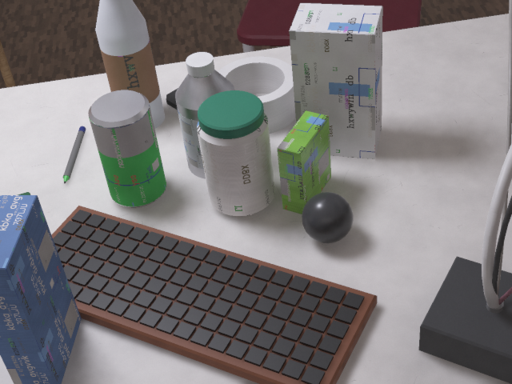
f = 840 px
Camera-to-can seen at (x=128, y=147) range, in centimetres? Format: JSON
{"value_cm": 89.4}
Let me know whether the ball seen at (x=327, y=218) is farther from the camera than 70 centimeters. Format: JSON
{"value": true}
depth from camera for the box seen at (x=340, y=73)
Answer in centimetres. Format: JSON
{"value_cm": 91.0}
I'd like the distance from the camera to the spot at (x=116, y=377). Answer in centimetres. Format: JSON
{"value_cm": 78.0}
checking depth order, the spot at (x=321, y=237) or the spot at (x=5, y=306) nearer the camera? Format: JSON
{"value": "spot at (x=5, y=306)"}
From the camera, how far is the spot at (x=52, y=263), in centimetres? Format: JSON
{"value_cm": 76.0}
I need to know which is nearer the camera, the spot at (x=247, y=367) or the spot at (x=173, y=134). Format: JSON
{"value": "spot at (x=247, y=367)"}
